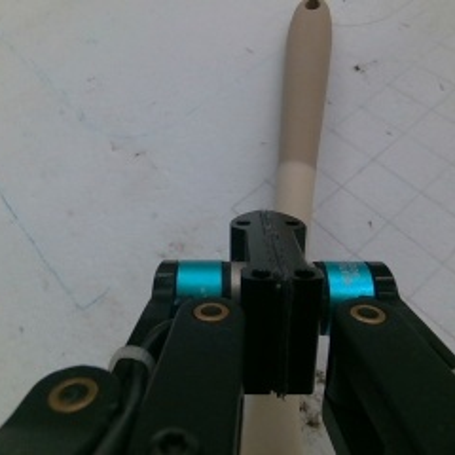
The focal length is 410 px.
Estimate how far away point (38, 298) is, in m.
0.16
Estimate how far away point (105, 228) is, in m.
0.17
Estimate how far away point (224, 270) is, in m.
0.08
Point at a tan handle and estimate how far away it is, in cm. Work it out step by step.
Position in the image: (308, 50)
Opposite edges: (284, 110), (323, 114)
Size in the image = √((323 − 284)² + (114 − 110)²) = 39 px
True size ≈ 1.8 cm
Distance = focal length × true size ÷ size in the image = 410 × 1.8 ÷ 39 = 18.9 cm
